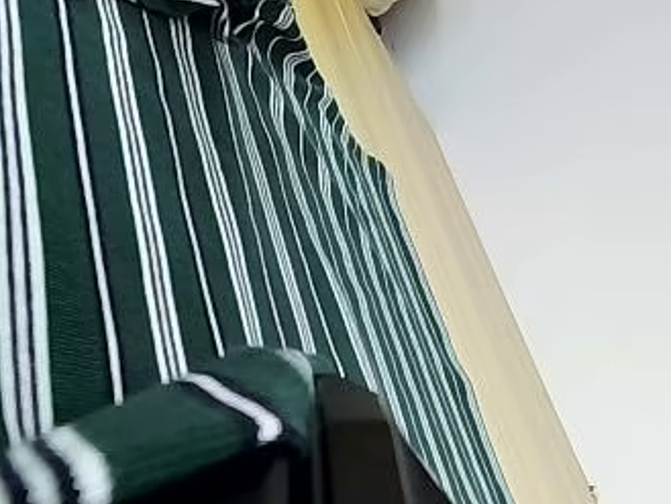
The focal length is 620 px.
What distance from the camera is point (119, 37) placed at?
0.21 m

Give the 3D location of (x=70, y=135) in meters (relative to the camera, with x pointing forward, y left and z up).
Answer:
(0.160, 0.068, 0.029)

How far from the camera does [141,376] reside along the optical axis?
0.14 m

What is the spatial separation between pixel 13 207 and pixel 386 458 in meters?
0.10

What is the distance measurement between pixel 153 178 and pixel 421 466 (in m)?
0.14

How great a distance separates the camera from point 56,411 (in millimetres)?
114

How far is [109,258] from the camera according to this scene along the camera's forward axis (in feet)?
0.49

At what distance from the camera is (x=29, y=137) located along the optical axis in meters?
0.15

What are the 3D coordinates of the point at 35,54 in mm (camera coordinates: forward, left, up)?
(165, 78, 51)

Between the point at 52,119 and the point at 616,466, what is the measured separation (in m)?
0.72

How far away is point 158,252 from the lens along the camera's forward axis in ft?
0.56

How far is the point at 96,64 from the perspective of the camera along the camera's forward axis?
0.620 ft

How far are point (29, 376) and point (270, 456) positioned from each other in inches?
2.64

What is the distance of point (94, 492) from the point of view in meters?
0.07

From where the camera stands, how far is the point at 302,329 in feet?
0.77

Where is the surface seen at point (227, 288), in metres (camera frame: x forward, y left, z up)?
(0.194, 0.034, -0.012)
